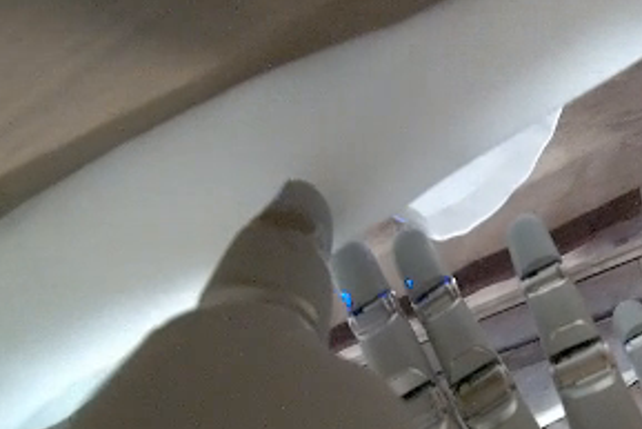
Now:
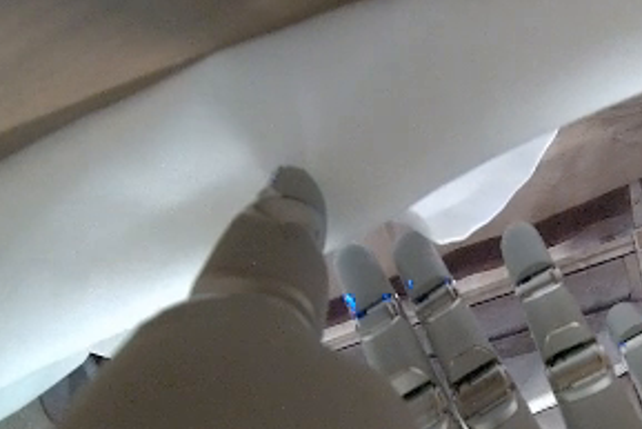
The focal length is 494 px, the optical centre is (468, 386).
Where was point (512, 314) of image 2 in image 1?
[527, 323]
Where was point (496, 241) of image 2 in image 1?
[508, 249]
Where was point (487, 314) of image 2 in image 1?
[504, 324]
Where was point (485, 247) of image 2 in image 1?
[500, 259]
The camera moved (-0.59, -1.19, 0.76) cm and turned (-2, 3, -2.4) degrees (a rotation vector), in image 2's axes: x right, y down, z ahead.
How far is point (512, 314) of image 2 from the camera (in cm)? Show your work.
Match in image 1: (527, 323)
Lens distortion: small
Corrected for the turn = (527, 323) rotated by (2, -3, 2.4) degrees = (504, 308)
Shift in x = 504 - 512 = -8 px, too small to triangulate
Depth: about 64.8 cm
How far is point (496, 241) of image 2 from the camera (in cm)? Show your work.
Match in image 1: (508, 249)
Lens distortion: small, but non-square pixels can throw off triangulation
Depth: about 63.1 cm
